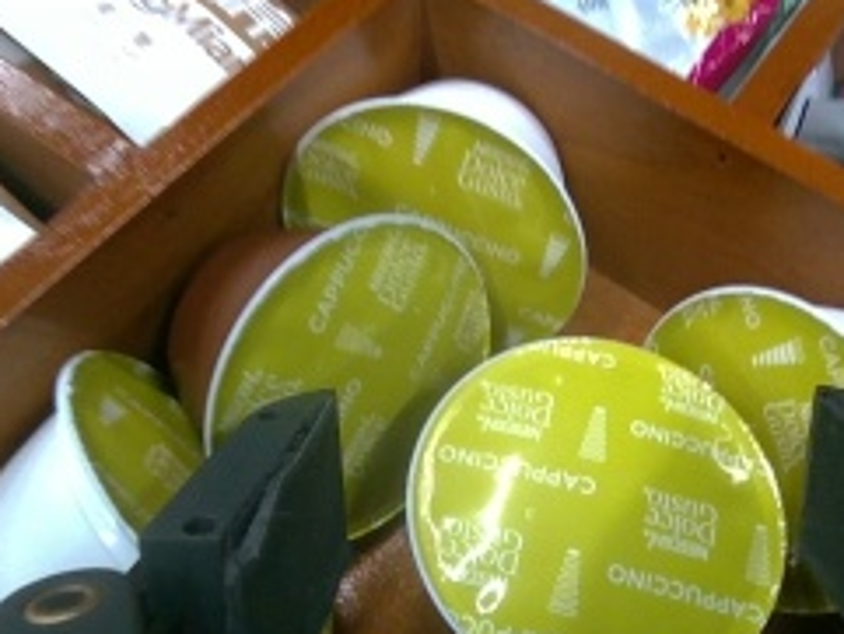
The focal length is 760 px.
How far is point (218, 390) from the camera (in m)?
0.090
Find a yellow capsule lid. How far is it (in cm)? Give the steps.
Location: (597, 516)
Opposite edges: (411, 521), (782, 521)
Apparent size = 782 − 411 = 371 px
Physical size ≈ 5.3 cm
Depth = focal length × physical size / apparent size = 760 × 5.3 / 371 = 10.9 cm
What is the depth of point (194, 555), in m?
0.064
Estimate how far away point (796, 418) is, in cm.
11.5
